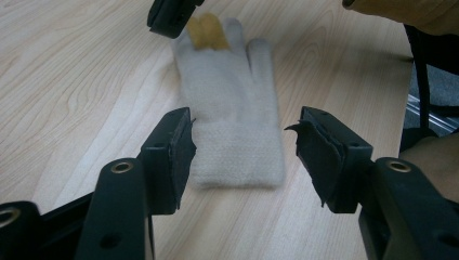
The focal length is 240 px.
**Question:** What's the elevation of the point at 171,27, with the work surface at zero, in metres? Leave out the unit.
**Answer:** 0.041

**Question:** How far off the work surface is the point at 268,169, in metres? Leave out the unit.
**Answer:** 0.000

